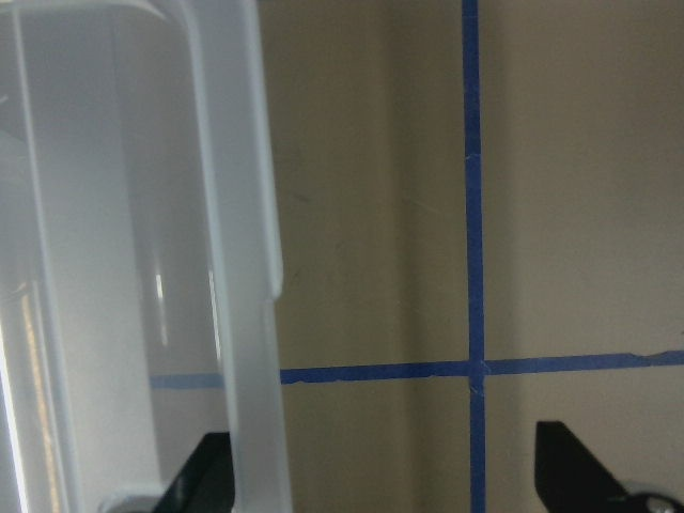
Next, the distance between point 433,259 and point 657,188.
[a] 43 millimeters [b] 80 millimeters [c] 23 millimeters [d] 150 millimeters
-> d
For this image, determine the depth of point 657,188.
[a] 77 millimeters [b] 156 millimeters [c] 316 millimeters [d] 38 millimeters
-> c
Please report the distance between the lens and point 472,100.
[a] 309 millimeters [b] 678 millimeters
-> a
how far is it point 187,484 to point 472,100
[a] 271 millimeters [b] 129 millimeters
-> a
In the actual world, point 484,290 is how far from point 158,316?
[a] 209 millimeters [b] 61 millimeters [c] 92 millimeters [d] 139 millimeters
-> a
